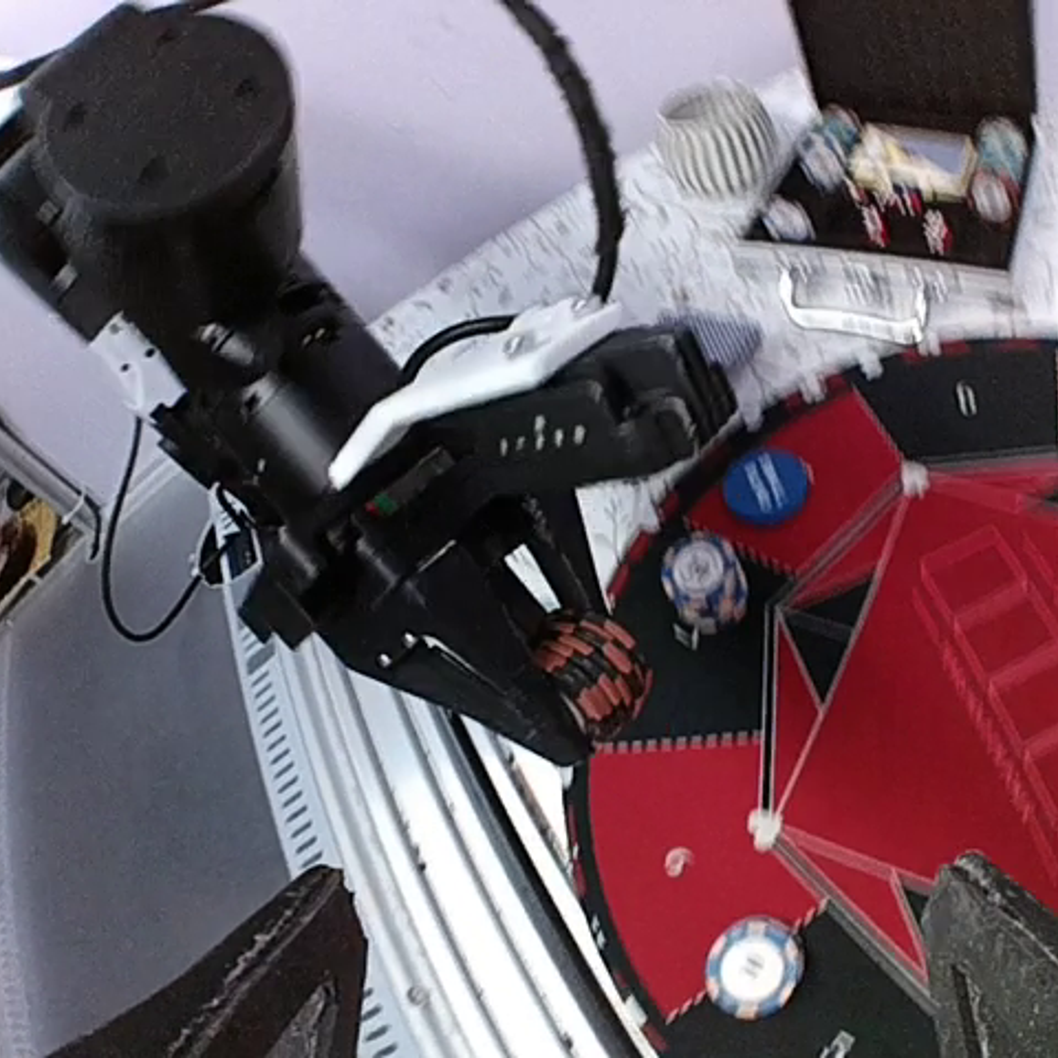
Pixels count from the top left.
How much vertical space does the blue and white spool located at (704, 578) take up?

Its top is 1 inch up.

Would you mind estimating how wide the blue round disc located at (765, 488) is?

I'd say 2 inches.

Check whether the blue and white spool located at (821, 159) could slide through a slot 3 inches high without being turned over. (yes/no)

Yes.

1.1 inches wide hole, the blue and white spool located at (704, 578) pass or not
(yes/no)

No.

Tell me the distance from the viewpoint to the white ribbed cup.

Depth: 21 inches.

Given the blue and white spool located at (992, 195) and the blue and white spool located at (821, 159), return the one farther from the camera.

The blue and white spool located at (821, 159) is further away.

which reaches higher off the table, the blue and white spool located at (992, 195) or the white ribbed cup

It's the white ribbed cup.

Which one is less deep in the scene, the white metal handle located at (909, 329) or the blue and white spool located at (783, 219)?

I'd say the white metal handle.

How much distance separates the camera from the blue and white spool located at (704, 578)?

15 inches from the camera.

